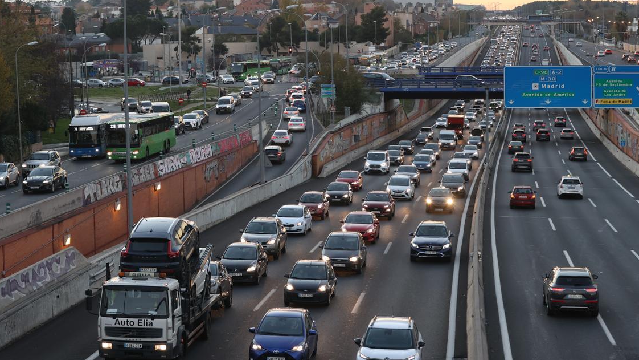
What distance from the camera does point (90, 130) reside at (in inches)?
2348

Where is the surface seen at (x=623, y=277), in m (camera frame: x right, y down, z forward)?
(10.44, 3.35, 30.72)

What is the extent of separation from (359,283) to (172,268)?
1036 cm

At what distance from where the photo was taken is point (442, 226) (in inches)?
1342

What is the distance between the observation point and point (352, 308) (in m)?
25.6

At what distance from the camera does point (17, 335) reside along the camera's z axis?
2246 centimetres

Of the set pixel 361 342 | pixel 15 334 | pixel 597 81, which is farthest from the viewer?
pixel 597 81

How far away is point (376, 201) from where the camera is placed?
4397 cm

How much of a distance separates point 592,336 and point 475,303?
3.21m

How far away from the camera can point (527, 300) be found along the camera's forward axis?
89.5ft

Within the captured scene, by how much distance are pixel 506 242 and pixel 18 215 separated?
64.9ft

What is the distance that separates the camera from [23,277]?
2402 cm

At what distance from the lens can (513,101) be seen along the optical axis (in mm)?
58910

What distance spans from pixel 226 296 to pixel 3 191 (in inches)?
1160

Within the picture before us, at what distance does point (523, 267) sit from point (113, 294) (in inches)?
707

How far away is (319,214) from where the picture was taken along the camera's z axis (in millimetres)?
43345

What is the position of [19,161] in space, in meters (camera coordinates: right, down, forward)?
(-22.06, -1.34, 65.35)

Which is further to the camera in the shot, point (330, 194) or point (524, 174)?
point (524, 174)

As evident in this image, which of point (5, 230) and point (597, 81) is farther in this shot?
point (597, 81)

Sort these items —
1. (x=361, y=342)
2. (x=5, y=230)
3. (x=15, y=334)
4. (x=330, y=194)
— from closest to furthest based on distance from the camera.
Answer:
(x=361, y=342) < (x=15, y=334) < (x=5, y=230) < (x=330, y=194)

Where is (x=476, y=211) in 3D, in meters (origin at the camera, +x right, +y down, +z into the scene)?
(6.92, 1.41, 39.35)

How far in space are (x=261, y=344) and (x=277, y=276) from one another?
1099cm
